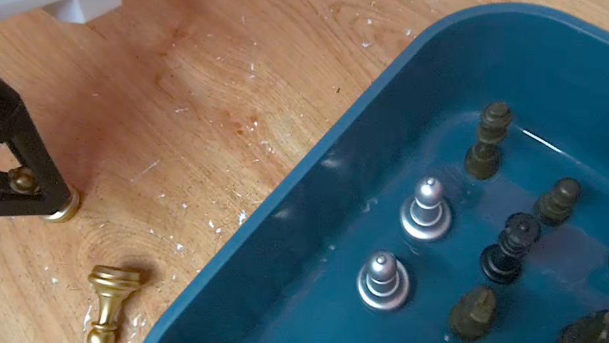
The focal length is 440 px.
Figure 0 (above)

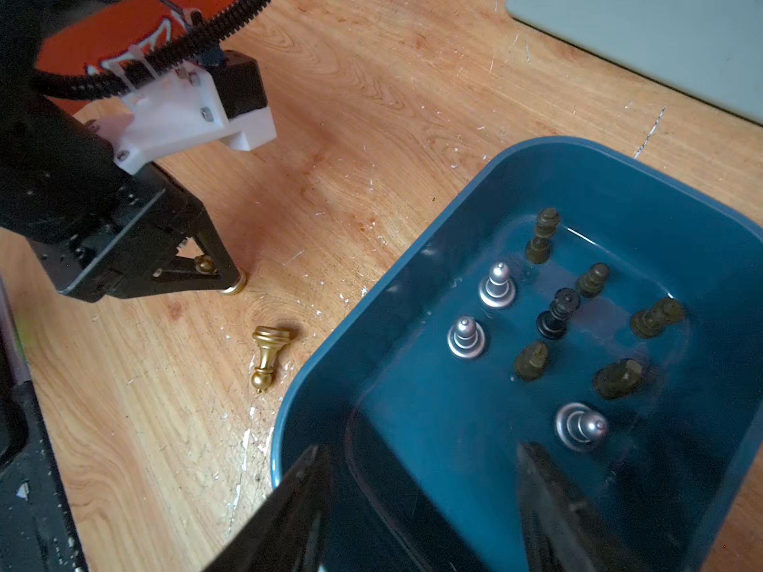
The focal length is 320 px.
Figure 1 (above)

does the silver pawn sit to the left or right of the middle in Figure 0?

Right

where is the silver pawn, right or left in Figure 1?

Right

